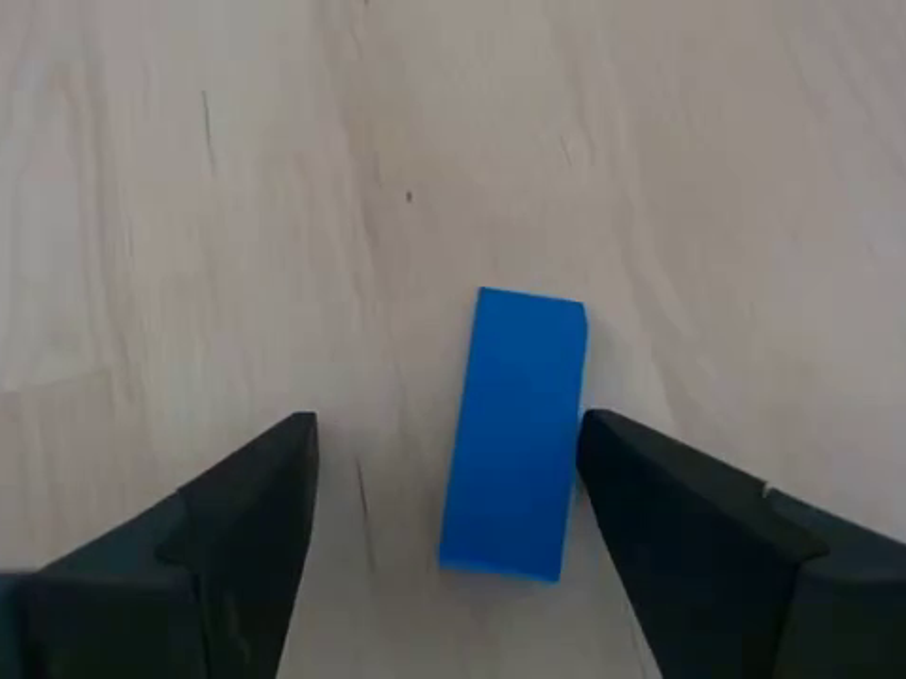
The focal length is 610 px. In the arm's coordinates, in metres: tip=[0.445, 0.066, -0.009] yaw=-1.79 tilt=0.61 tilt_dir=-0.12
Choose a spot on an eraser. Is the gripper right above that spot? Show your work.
Eraser: pixel (514, 432)
Going straight down, the gripper lands at: (463, 444)
Offset right in the image: about 0.009 m
Offset up in the image: about 0.001 m
Image right, in the arm's axes = (cos(yaw), sin(yaw)) = (cos(-1.79), sin(-1.79)) = (-0.217, -0.976)
Image up, in the arm's axes = (-sin(yaw), cos(yaw)) = (0.976, -0.217)
Move = offset right * image right + offset up * image up = 0.009 * (-0.217, -0.976) + 0.001 * (0.976, -0.217) = (-0.001, -0.009) m
New position = tip + move = (0.445, 0.066) + (-0.001, -0.009) = (0.444, 0.057) m
Distance to move = sqrt((-0.001)^2 + (-0.009)^2) = 0.009 m
Lined up (within 0.02 m)? 0.009 < 0.02, so yes
